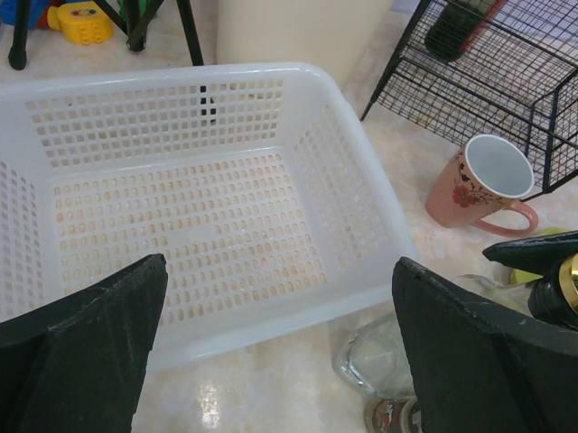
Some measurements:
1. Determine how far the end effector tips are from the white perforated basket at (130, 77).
28.8 cm.
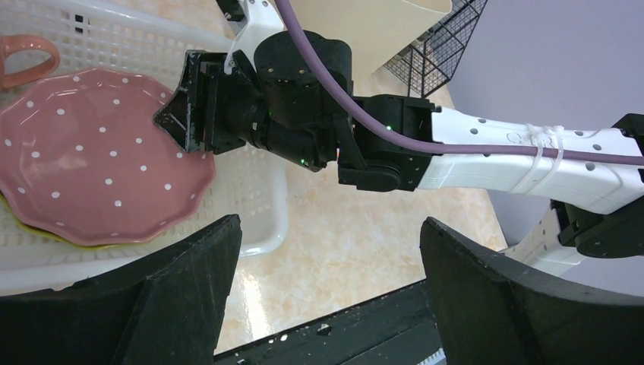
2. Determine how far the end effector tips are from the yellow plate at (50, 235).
30.5 cm.
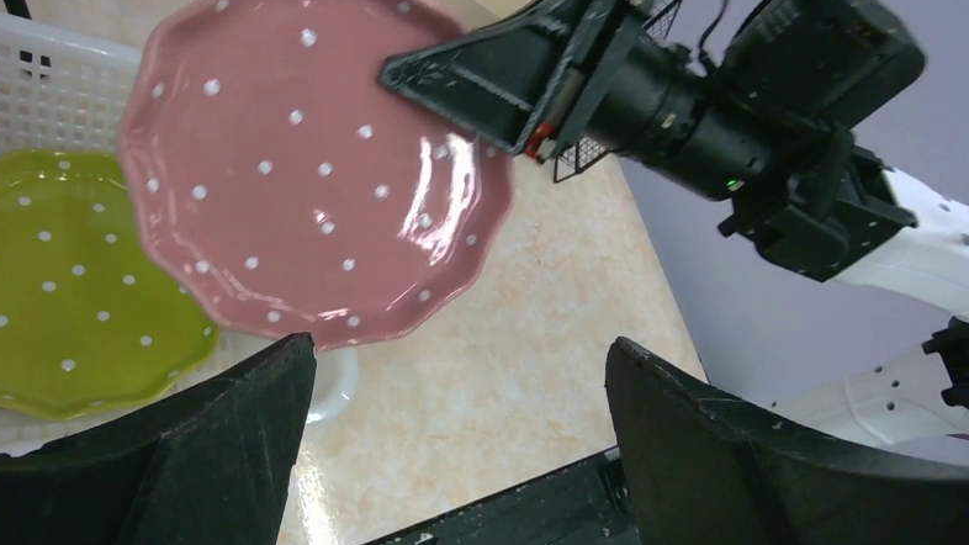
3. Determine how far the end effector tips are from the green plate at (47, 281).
34.1 cm.
